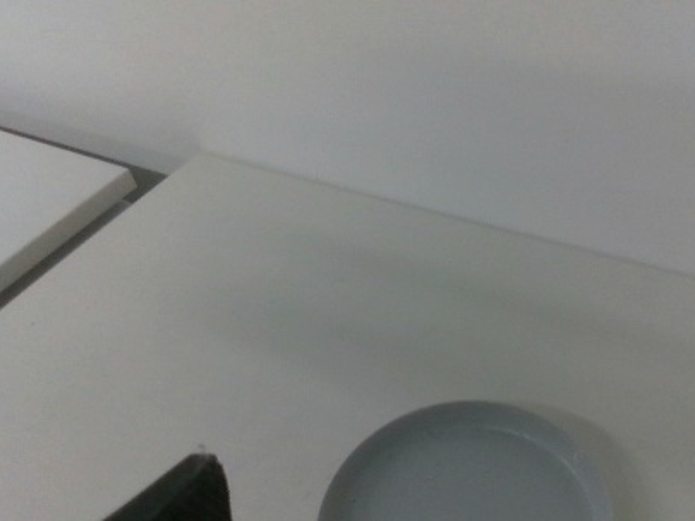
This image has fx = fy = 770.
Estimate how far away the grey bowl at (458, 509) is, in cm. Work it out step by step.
Real span ~ 18.7 cm
Edge pixels: (321, 509), (611, 509)
Span in the image = 611 - 321 = 290 px
Distance = focal length * real span / span in the image = 770 * 18.7 / 290 = 49.7 cm
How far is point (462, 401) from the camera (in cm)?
55.9
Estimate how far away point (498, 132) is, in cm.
65.3
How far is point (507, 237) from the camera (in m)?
0.708
